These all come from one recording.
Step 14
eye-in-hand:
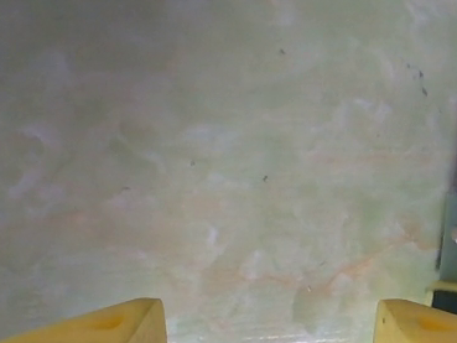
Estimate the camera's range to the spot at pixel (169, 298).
18.1 cm.
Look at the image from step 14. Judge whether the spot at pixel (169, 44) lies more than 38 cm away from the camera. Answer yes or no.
No.
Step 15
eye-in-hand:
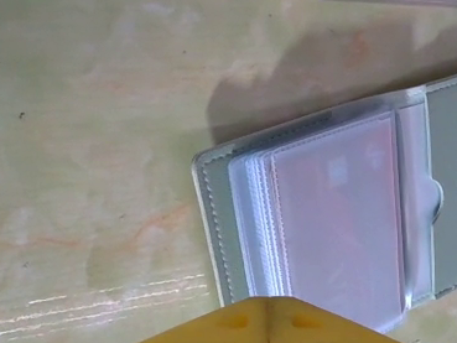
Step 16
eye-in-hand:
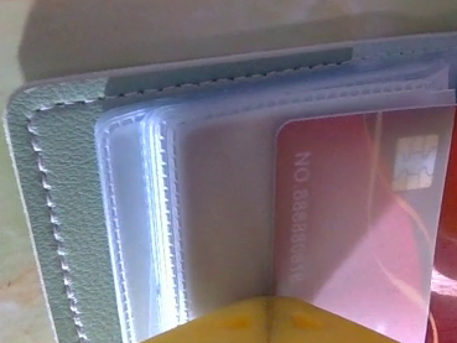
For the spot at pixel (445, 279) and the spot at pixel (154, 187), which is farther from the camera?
The spot at pixel (445, 279).
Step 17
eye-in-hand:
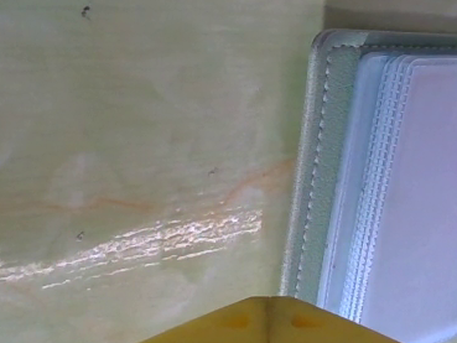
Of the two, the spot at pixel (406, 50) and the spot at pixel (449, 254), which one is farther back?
The spot at pixel (449, 254).
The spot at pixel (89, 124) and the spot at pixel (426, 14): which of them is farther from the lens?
The spot at pixel (426, 14).
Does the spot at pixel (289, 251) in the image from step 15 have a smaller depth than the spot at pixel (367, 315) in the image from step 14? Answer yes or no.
Yes.
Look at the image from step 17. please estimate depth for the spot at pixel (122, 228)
10.8 cm.
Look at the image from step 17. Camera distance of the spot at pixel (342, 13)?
11.0 cm.
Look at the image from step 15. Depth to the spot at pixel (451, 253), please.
22.0 cm.
